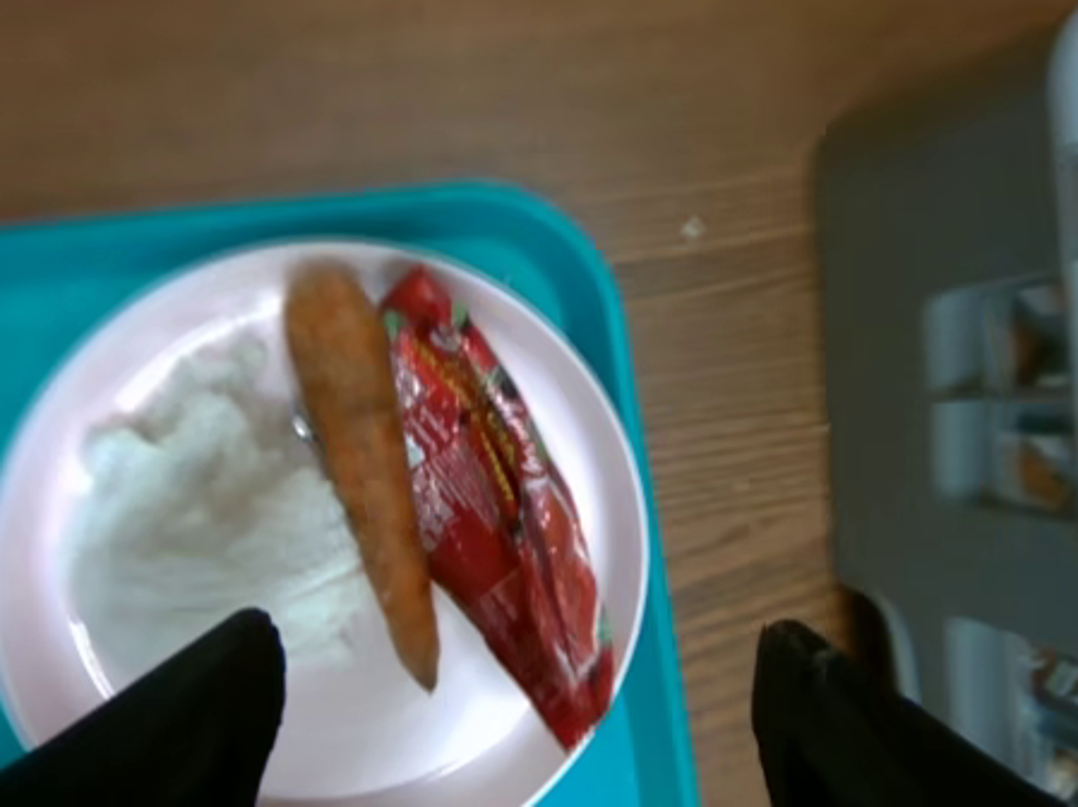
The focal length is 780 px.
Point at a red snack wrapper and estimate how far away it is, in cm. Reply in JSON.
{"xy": [500, 527], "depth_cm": 22.6}
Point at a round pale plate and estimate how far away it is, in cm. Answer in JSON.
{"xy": [382, 745], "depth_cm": 24.3}
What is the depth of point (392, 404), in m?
0.225
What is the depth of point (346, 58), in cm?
25.6
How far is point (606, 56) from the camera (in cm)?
27.3
